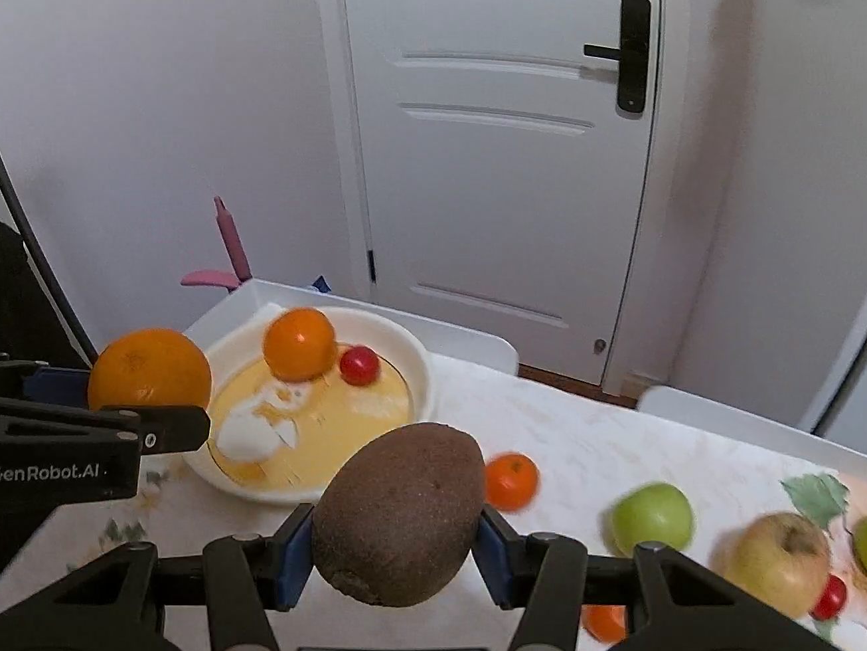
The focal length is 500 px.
**If a text caption were centered exactly between the green apple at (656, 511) and the red cherry tomato at (360, 367), on which side of the caption would the red cherry tomato at (360, 367) be: left or right?
A. right
B. left**
B

**In the camera view, does sliding the red cherry tomato at (360, 367) toward the green apple mean moving it left or right?
A. left
B. right**
B

